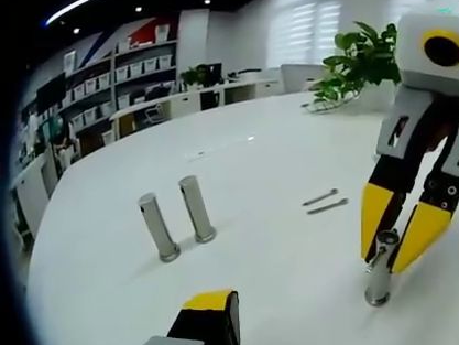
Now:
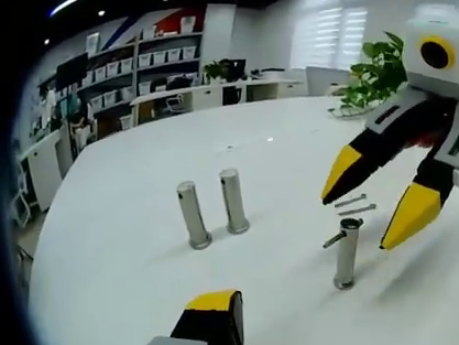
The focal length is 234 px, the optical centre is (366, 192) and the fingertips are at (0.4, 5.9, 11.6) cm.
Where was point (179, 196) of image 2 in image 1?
[141, 210]
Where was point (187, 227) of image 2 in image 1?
[154, 240]
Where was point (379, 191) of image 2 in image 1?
[352, 185]
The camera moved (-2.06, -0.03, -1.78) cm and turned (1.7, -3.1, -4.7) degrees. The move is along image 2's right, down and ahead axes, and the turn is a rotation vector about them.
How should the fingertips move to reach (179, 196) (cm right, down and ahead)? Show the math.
Match in image 1: (141, 210)
Lens distortion: too large to triangulate
Depth by eye ~ 15.6 cm
Right of the camera ~ -16.4 cm
Down from the camera ~ 0.4 cm
Offset = (right, down, depth) - fingertips = (-16.4, 0.4, 15.6) - (0.4, 5.9, 11.6) = (-16.8, -5.5, 4.0) cm
Between the fingers? no
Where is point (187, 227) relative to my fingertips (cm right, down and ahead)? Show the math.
Match in image 1: (154, 240)
Lens distortion: too large to triangulate
Depth by eye ~ 17.2 cm
Right of the camera ~ -17.1 cm
Down from the camera ~ 3.3 cm
Offset = (right, down, depth) - fingertips = (-17.1, 3.3, 17.2) - (0.4, 5.9, 11.6) = (-17.5, -2.6, 5.6) cm
Between the fingers? no
